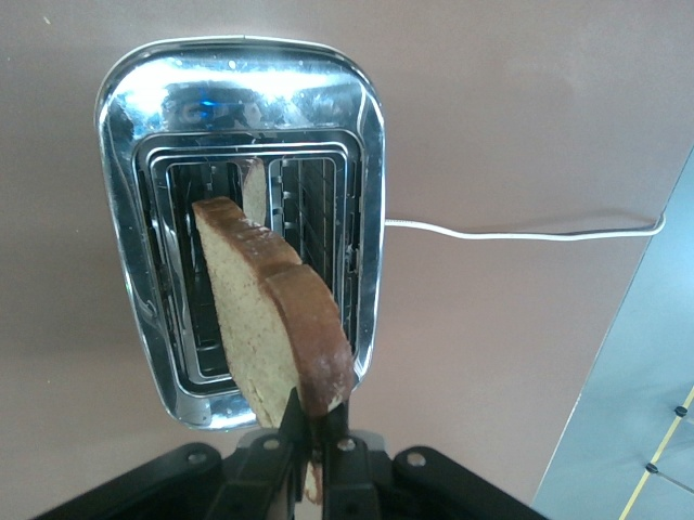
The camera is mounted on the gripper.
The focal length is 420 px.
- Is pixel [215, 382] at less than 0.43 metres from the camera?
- Yes.
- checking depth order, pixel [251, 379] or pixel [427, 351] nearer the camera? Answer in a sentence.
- That's pixel [251, 379].
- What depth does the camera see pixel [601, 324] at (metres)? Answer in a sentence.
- The camera is 0.665 metres from pixel [601, 324].
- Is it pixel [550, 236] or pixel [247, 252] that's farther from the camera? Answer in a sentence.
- Pixel [550, 236] is the more distant one.
